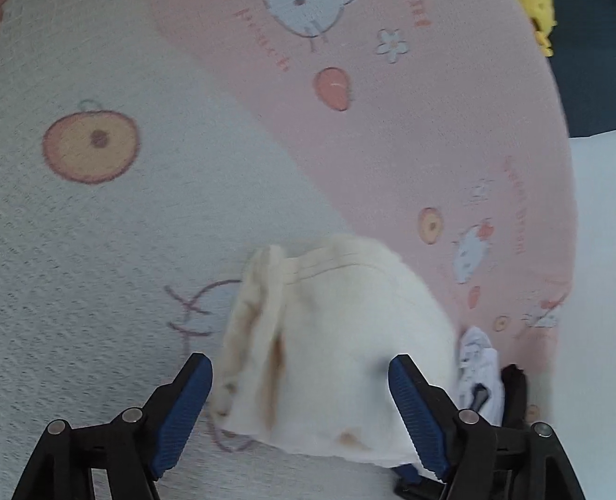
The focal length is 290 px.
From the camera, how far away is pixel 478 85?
32.2 cm

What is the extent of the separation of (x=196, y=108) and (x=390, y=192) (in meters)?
0.271

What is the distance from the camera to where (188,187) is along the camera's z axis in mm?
166

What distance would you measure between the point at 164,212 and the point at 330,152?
20.7 centimetres

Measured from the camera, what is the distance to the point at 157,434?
0.056 m

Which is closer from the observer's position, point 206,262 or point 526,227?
point 206,262

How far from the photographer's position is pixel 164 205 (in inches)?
5.84

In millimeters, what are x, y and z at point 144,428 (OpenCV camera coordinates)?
(-44, 47, 57)

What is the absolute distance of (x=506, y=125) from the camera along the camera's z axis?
36.5cm

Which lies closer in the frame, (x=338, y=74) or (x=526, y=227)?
(x=338, y=74)

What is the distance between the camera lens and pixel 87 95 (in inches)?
4.75

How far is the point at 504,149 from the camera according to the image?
0.395 m

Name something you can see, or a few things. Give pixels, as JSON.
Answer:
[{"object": "yellow plush toy", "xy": [534, 8]}, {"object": "cream garment", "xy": [340, 334]}]

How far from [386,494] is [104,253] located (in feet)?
1.084

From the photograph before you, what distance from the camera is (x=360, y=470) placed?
0.198 metres

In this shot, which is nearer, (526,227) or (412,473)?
(412,473)

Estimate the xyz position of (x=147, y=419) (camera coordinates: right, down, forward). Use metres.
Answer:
(-0.045, 0.046, 0.060)

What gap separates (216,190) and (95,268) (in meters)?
0.097
